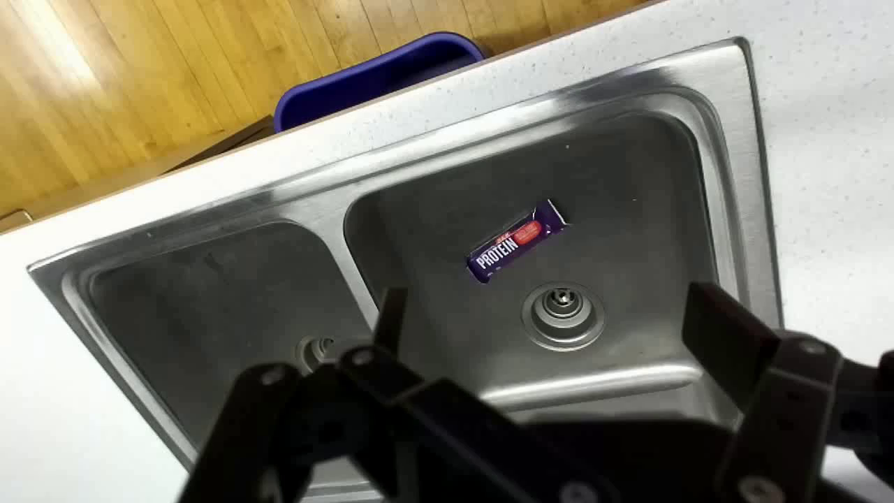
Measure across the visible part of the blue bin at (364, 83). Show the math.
True size ~ 35.7 cm
Edges: (274, 112), (472, 41)
Size in pixels = sqrt((472 - 274)**2 + (112 - 41)**2) = 210 px
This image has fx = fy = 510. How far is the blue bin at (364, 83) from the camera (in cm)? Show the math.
Distance = focal length * true size / size in pixels = 510 * 35.7 / 210 = 86.7 cm
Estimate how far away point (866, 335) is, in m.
0.504
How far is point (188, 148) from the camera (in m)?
1.443
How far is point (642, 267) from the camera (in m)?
0.647
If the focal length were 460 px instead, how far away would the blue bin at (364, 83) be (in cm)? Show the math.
Distance = focal length * true size / size in pixels = 460 * 35.7 / 210 = 78.2 cm
